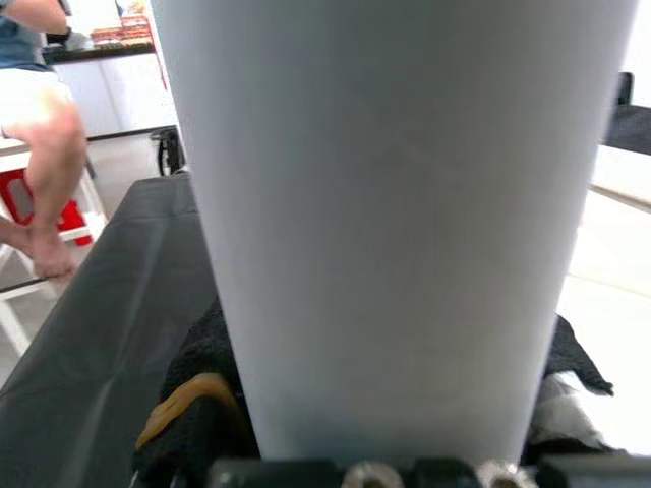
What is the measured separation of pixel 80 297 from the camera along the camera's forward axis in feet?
1.097

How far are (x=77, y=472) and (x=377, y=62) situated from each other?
0.787 ft

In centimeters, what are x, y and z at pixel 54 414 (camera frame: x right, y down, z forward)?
(-15.3, 9.8, 23.1)

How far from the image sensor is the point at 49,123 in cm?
95.8

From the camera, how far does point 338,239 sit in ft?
0.155

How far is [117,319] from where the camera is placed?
303 mm

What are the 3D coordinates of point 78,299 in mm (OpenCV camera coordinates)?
(-200, 48, 332)

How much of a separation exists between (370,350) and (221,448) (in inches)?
1.18

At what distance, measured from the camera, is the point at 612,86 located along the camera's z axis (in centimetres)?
4.5

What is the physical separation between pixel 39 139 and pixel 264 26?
3.803ft

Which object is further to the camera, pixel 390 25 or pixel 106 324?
pixel 106 324

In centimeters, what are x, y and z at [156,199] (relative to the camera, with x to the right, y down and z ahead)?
(-21.3, -5.0, 51.5)

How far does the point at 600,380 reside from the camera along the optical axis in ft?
0.214

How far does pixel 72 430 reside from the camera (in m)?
0.220

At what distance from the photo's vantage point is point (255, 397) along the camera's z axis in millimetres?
63

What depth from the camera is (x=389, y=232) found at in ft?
0.151

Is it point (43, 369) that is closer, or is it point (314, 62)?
point (314, 62)

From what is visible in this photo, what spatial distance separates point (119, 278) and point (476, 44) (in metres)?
0.376

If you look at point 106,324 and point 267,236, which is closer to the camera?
point 267,236
